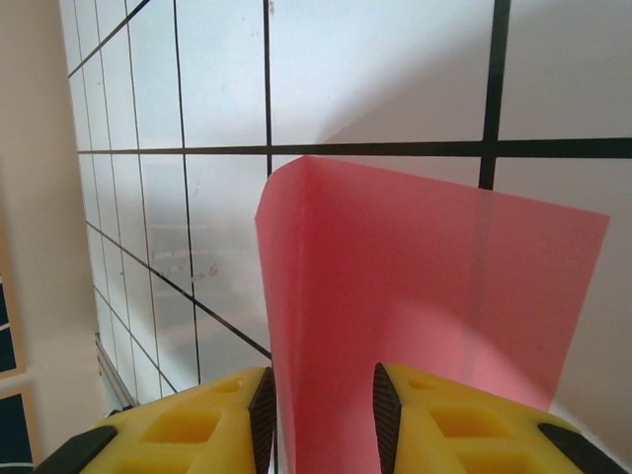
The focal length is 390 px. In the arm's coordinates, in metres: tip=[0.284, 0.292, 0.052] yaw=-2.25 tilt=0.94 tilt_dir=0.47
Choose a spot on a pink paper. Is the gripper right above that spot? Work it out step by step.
Pink paper: pixel (457, 281)
Spot straight below the gripper: (428, 342)
Offset right in the picture ≈ 0.009 m
Offset up in the picture ≈ 0.020 m
Picture right, in the arm's axes = (cos(yaw), sin(yaw)) = (cos(-2.25), sin(-2.25)) = (-0.628, -0.778)
Picture up, in the arm's axes = (-sin(yaw), cos(yaw)) = (0.778, -0.628)
Move = offset right · picture right + offset up · picture up = 0.009 · (-0.628, -0.778) + 0.020 · (0.778, -0.628) = (0.010, -0.020) m
Goal = tip + move = (0.284, 0.292) + (0.010, -0.020) = (0.294, 0.272) m
Distance to move = √(0.010² + (-0.020)²) = 0.022 m
Lined up (within 0.02 m)? 0.022 ≥ 0.02, so no
